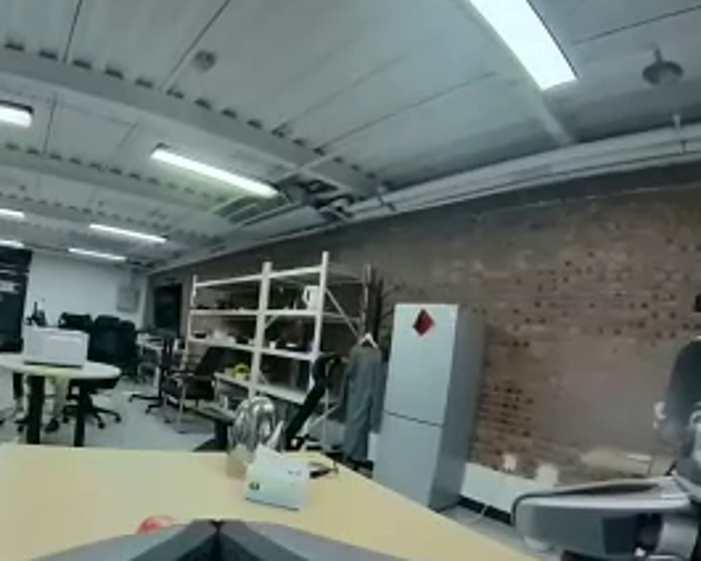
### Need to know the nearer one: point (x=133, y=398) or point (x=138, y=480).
point (x=138, y=480)

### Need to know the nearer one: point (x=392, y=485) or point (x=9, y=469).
point (x=9, y=469)

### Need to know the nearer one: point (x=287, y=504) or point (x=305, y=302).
point (x=287, y=504)

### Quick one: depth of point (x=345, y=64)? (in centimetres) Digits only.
250

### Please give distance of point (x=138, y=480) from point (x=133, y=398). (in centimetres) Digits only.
492

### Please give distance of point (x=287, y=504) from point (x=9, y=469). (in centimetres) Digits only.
62

